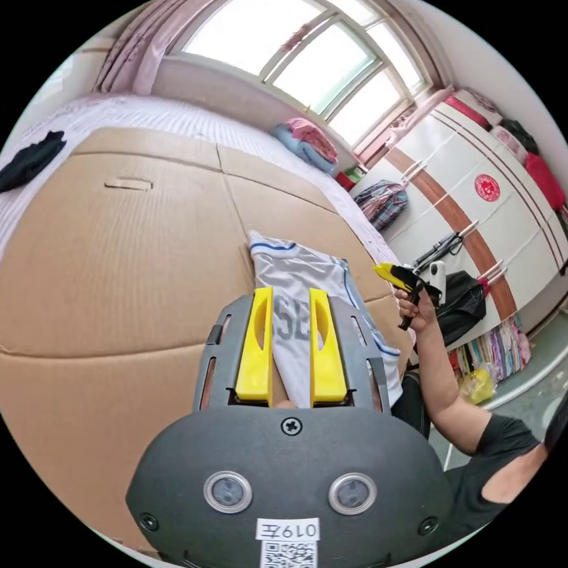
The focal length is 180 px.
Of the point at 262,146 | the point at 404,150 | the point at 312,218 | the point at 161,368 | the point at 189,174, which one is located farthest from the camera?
the point at 404,150

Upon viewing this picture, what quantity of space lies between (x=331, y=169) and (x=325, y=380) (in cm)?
232.7

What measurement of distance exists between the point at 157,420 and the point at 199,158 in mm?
745

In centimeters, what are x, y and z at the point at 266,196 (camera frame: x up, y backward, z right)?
(31.6, -59.9, -6.3)

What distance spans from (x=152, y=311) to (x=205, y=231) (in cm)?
20.8

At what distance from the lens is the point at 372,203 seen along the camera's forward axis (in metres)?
2.040

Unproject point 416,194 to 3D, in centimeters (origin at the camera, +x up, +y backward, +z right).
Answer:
(120.9, -178.0, 175.7)

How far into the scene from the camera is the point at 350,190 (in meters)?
2.548

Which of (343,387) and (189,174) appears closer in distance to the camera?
(343,387)

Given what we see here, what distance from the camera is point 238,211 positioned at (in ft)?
1.512

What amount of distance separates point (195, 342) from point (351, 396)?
0.235 m

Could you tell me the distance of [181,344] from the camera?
0.712 feet

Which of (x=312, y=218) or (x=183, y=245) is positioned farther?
(x=312, y=218)

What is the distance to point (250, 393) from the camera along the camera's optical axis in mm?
60

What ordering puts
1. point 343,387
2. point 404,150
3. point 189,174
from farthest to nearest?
point 404,150
point 189,174
point 343,387

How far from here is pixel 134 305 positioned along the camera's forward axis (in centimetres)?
20.1

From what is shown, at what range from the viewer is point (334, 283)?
50.0cm

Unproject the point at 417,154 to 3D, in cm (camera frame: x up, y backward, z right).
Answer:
(184.9, -166.0, 187.0)

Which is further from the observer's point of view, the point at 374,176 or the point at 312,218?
the point at 374,176

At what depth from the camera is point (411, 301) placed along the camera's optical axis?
1.238 feet

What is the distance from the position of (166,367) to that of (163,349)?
0.080 ft

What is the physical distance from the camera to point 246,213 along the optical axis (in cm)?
47.5

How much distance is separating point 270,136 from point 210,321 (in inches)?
82.64
